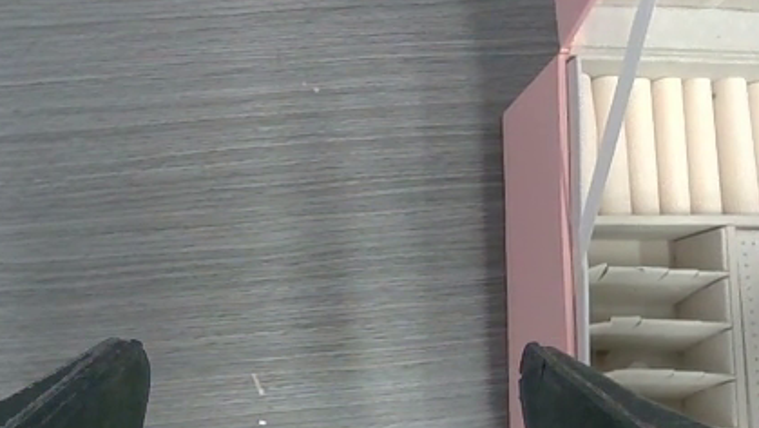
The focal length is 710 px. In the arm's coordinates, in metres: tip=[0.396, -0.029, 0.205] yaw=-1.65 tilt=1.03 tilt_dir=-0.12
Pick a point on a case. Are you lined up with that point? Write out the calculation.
Case: at (714, 153)
Going straight down, the gripper lands at: (307, 369)
Error right in the image ≈ 0.165 m
Error up in the image ≈ 0.086 m
Image right, in the arm's axes = (cos(yaw), sin(yaw)) = (cos(-1.65), sin(-1.65)) = (-0.079, -0.997)
Image up, in the arm's axes = (-sin(yaw), cos(yaw)) = (0.997, -0.079)
Move = error right · image right + error up · image up = 0.165 · (-0.079, -0.997) + 0.086 · (0.997, -0.079) = (0.073, -0.171) m
New position = tip + move = (0.396, -0.029) + (0.073, -0.171) = (0.469, -0.200) m
Distance to move = √(0.073² + (-0.171)²) = 0.186 m
Lined up (within 0.02 m)? 0.186 ≥ 0.02, so no
